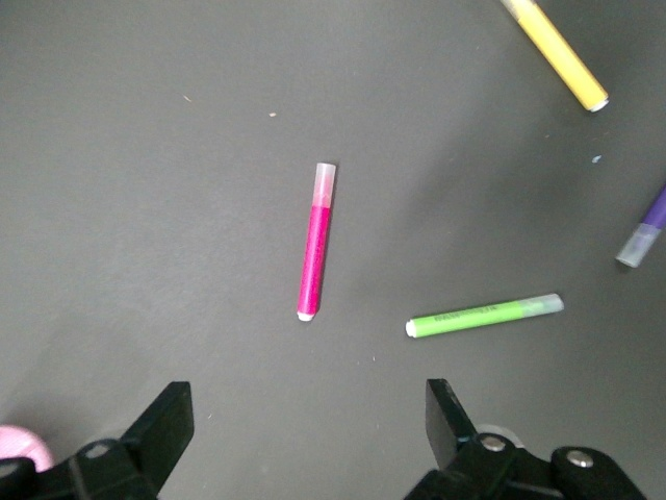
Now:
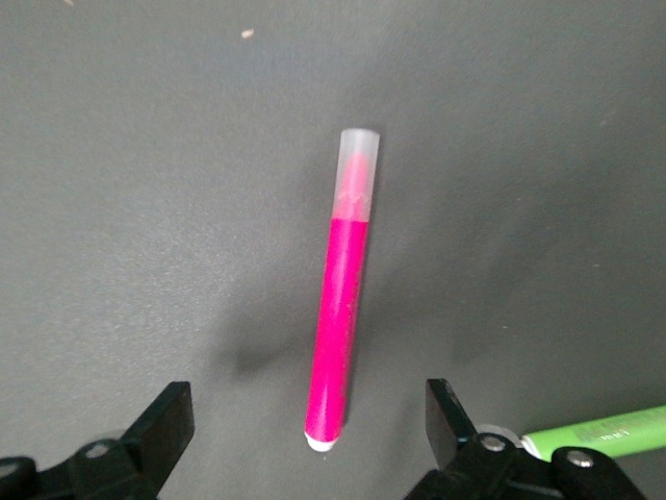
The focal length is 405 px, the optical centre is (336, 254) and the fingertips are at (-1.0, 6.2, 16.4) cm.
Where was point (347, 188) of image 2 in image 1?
[319, 191]
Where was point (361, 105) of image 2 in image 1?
[328, 150]
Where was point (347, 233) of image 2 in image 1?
[319, 213]
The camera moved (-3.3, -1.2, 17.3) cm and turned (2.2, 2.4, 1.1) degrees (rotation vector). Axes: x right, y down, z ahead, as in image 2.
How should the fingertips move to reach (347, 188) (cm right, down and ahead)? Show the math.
Match in image 1: (319, 191)
Lens distortion: small
Corrected for the turn = (319, 191) rotated by (-2.2, -2.4, -1.1) degrees = (301, 207)
Disparity in x = 301 - 347 = -46 px
Pixels from centre = 301 - 336 = -35 px
Depth = (focal length · move right - pixels from centre · move ahead) / disparity = (405 · (-3.3) - (-35) · 17.3) / (-46) = (-1336.5 - (-605.5)) / (-46) = -731 / (-46) = 15.9 cm
Right of the camera = (x - centre x) · depth / focal length = (347 - 336) · 15.9 / 405 = 0.4 cm
Down from the camera = (y - centre y) · depth / focal length = (188 - 254) · 15.9 / 405 = -2.6 cm
Offset = (right, down, depth) - fingertips = (0.4, -2.6, 15.9) - (-1.0, 6.2, 16.4) = (1.4, -8.8, -0.5) cm
If I closed now, would that point be between the fingertips? no
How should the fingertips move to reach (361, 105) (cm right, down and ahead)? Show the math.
Match in image 1: (328, 150)
Lens distortion: small
Corrected for the turn = (328, 150) rotated by (-2.2, -2.4, -1.1) degrees = (309, 167)
Disparity in y = 167 - 105 = 62 px
Pixels from centre = 167 - 254 = -87 px
Depth = (focal length · move down - pixels from centre · move ahead) / disparity = (405 · (-1.2) - (-87) · 17.3) / 62 = (-486 - (-1505.1)) / 62 = 1019.1 / 62 = 16.4 cm
Right of the camera = (x - centre x) · depth / focal length = (361 - 336) · 16.4 / 405 = 1.0 cm
Down from the camera = (y - centre y) · depth / focal length = (105 - 254) · 16.4 / 405 = -6.0 cm
Offset = (right, down, depth) - fingertips = (1.0, -6.0, 16.4) - (-1.0, 6.2, 16.4) = (2.0, -12.2, 0.0) cm
If I closed now, would that point be between the fingertips? no
